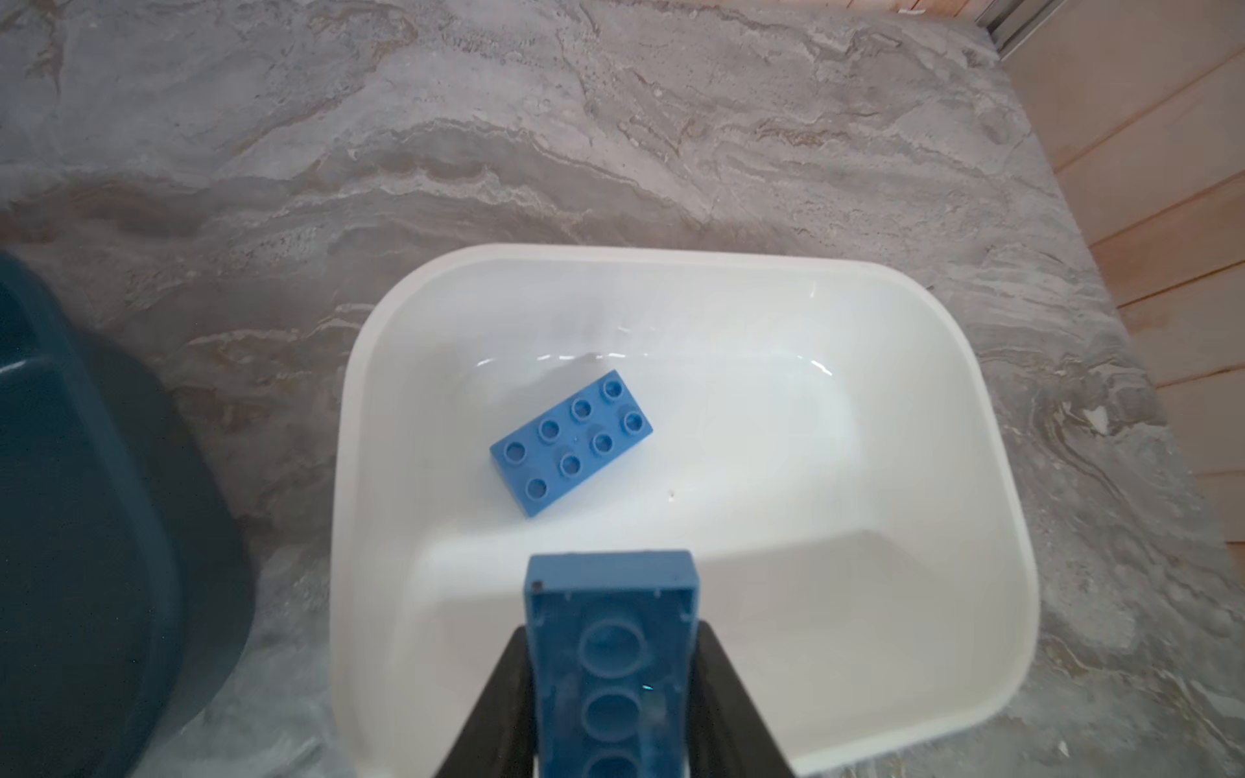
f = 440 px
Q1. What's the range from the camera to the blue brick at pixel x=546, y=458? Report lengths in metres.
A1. From the viewpoint of this photo, the blue brick at pixel x=546, y=458 is 0.176 metres away.

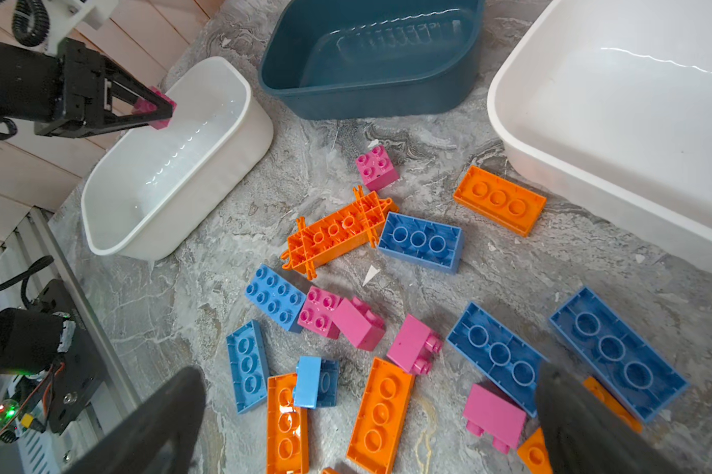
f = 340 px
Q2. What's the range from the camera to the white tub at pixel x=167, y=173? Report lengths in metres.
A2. From the viewpoint of this photo, the white tub at pixel x=167, y=173 is 0.484 metres away.

